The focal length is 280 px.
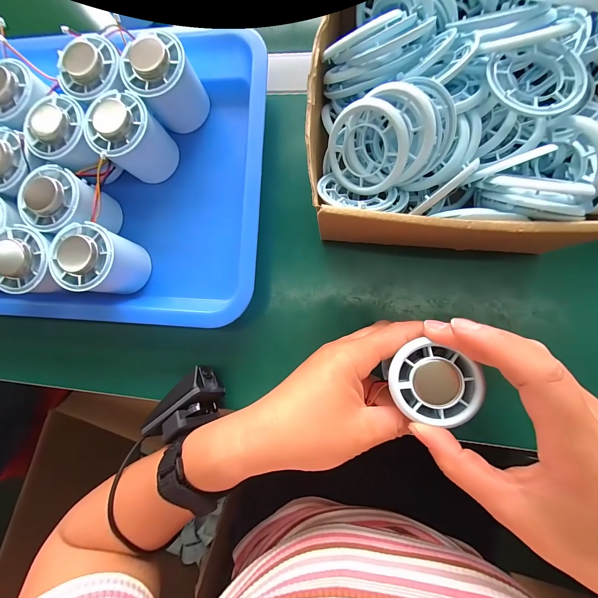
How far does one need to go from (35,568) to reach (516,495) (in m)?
0.351

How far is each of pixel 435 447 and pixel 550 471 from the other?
53 mm

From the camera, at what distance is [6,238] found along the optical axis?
0.220 meters

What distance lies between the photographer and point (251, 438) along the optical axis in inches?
6.95

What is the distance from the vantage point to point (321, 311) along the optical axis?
251mm

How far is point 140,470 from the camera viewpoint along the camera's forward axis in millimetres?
244

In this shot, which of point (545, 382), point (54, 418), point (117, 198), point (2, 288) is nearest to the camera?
point (545, 382)

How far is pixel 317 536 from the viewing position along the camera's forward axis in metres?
0.209

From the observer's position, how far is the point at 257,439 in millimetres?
175

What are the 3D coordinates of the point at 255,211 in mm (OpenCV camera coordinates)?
(-35, -71, 230)

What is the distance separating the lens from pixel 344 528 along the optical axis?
0.219 m

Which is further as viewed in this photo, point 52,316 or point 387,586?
point 52,316

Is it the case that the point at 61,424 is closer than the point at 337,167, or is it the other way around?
the point at 337,167

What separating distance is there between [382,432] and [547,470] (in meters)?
0.081

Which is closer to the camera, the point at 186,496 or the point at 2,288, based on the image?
the point at 186,496

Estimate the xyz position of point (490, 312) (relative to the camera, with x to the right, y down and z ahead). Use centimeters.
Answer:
(15.8, 1.1, 23.2)

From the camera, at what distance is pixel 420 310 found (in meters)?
0.240

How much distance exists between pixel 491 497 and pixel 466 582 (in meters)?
0.076

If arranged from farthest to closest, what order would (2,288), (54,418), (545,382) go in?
(54,418) → (2,288) → (545,382)

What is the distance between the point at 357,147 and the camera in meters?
0.200

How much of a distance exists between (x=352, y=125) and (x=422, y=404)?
0.191 metres

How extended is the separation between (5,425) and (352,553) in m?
0.676

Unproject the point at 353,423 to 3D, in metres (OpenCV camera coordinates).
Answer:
(0.034, 0.077, 0.175)
